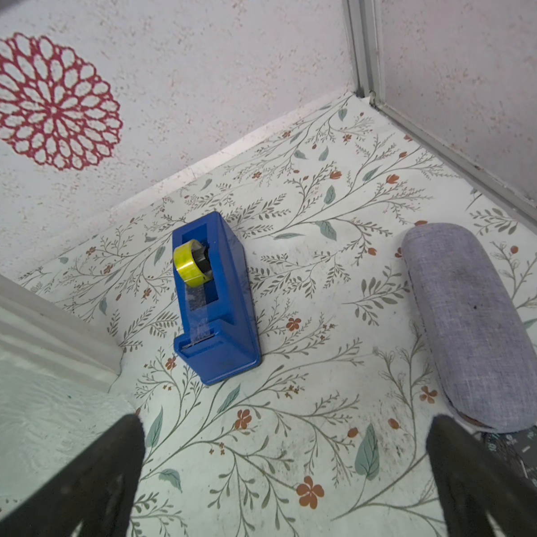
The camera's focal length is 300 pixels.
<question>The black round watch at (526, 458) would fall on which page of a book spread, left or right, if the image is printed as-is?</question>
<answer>Right</answer>
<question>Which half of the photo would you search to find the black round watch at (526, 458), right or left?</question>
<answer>Right</answer>
